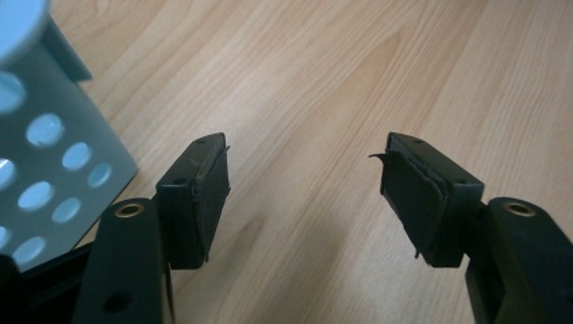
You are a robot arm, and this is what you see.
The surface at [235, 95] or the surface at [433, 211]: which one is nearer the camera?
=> surface at [433, 211]
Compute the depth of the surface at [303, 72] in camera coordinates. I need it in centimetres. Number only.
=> 16.1
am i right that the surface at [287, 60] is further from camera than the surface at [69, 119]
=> yes
